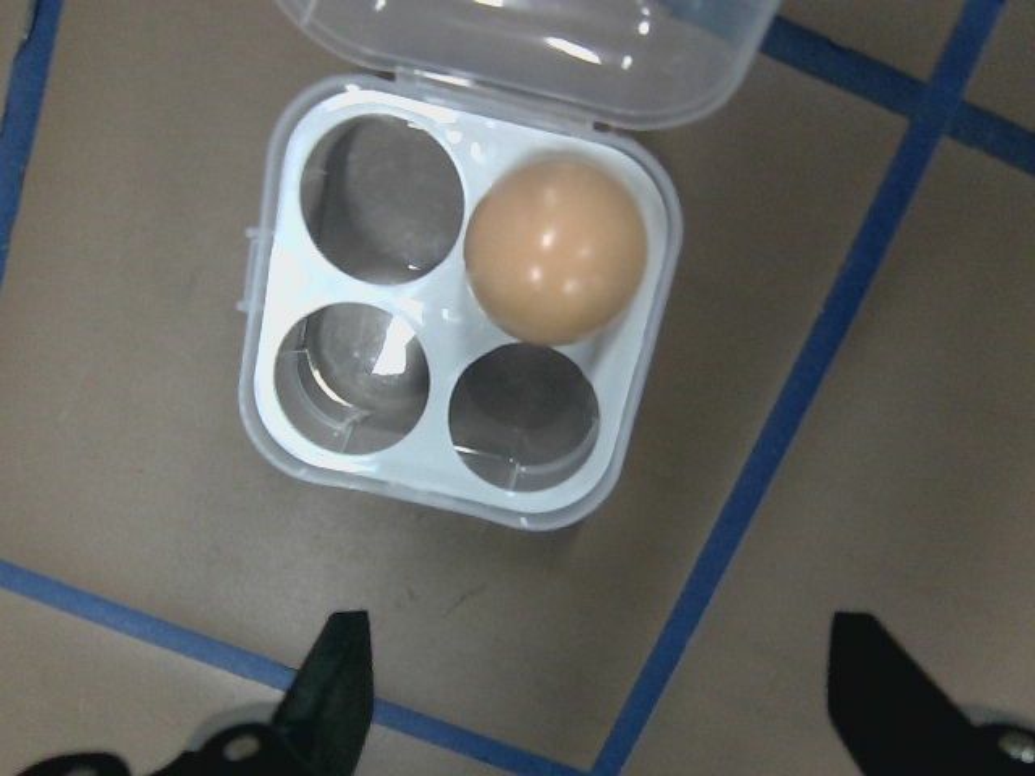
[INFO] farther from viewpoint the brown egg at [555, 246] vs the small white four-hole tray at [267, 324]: small white four-hole tray
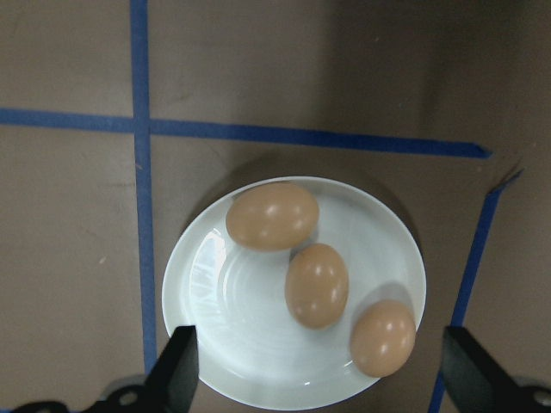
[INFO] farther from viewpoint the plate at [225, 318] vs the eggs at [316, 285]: plate
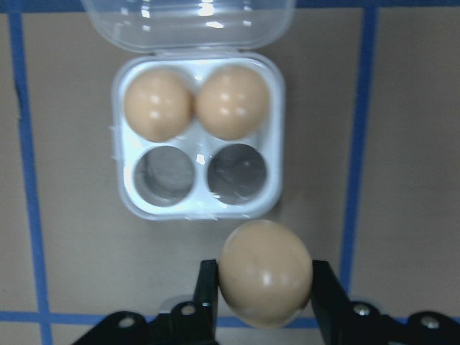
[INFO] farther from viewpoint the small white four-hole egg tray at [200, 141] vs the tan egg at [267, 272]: small white four-hole egg tray
